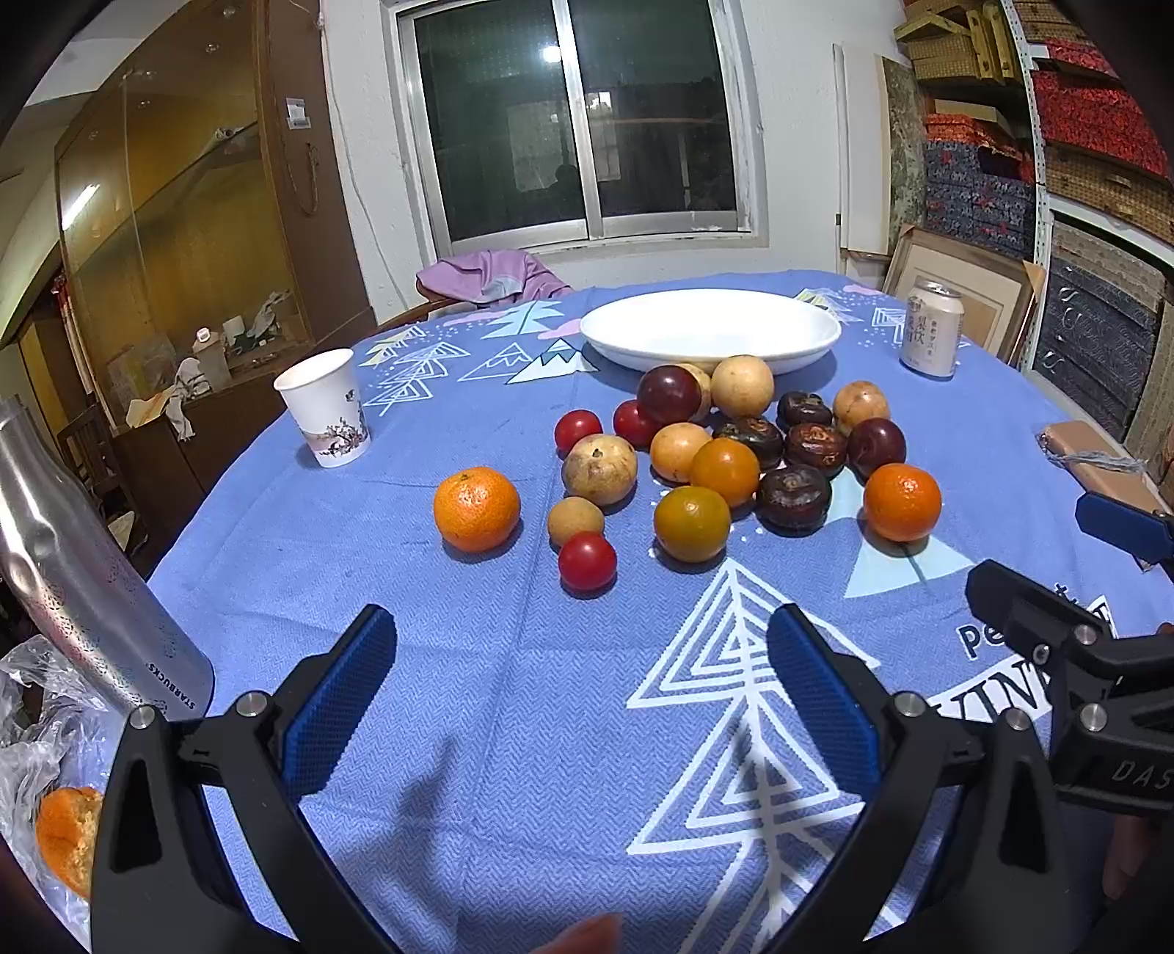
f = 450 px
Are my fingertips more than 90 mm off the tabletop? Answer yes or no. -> No
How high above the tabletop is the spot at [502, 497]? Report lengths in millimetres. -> 28
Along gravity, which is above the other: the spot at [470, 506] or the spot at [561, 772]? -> spot at [470, 506]
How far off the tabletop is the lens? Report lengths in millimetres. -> 165
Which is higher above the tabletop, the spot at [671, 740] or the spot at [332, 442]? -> spot at [332, 442]
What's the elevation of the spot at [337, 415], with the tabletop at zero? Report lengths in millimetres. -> 42
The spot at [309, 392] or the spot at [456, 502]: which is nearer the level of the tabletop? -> spot at [456, 502]
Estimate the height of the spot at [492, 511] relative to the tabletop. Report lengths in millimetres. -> 26
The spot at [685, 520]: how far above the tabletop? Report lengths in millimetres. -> 28
